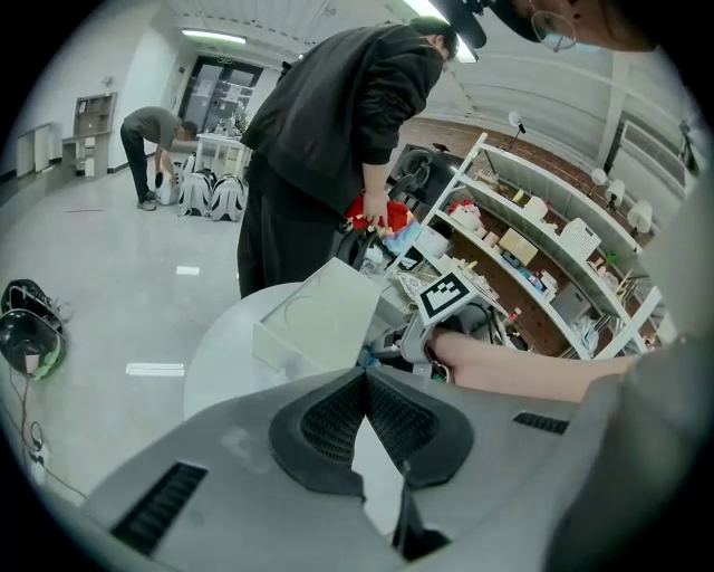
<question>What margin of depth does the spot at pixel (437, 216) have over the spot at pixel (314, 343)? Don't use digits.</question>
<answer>One hundred fifty centimetres</answer>
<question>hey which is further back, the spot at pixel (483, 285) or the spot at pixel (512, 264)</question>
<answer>The spot at pixel (483, 285)</answer>
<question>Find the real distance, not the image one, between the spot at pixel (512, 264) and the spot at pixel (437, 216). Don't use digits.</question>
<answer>Ninety-seven centimetres</answer>
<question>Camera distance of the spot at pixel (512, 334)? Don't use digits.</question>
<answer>One hundred eleven centimetres</answer>
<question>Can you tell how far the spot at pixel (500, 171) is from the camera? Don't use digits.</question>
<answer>One hundred thirty-four centimetres</answer>
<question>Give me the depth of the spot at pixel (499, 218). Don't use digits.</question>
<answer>One hundred fifty-two centimetres</answer>
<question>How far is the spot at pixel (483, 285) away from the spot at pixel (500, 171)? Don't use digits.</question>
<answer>One hundred thirty-seven centimetres</answer>
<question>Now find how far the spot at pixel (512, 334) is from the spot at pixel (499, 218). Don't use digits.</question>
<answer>One hundred twenty-eight centimetres</answer>
